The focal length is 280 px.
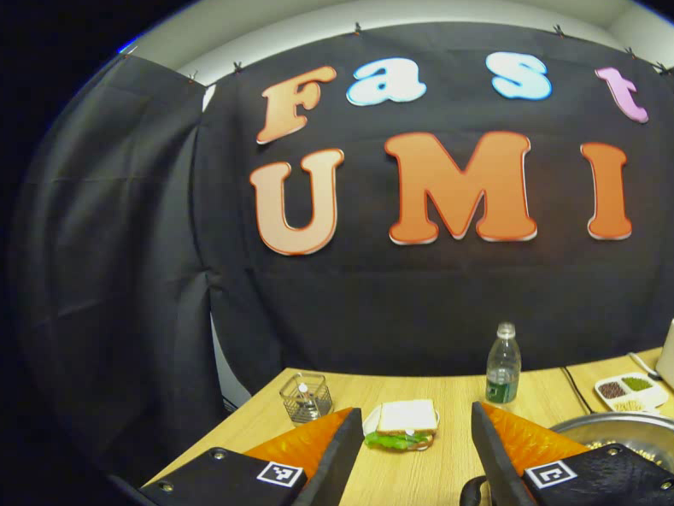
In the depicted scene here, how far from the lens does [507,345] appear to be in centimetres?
37.7

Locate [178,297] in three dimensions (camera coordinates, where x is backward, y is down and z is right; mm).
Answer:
(-678, 123, -464)

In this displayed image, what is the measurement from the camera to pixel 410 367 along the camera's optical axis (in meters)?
0.671

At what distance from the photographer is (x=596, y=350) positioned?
445 millimetres

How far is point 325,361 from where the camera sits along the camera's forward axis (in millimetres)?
769

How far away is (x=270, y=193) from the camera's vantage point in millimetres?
752

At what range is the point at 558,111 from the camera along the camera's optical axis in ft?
1.415

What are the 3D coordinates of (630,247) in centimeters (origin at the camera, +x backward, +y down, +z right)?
(-39.1, -4.2, 72.9)

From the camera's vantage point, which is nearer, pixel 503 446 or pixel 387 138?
pixel 503 446

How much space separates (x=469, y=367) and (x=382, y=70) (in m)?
0.976

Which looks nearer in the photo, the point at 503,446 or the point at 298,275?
the point at 503,446

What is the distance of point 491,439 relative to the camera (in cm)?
7.9

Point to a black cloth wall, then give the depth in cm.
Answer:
(413, 306), 64.0 cm

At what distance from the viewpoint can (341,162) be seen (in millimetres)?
671

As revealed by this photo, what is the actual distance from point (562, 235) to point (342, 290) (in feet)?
1.909

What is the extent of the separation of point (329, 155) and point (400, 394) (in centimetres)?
67.9

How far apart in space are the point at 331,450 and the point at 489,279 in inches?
23.41

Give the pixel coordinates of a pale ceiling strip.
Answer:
(413, 4)

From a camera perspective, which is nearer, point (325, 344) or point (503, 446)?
point (503, 446)
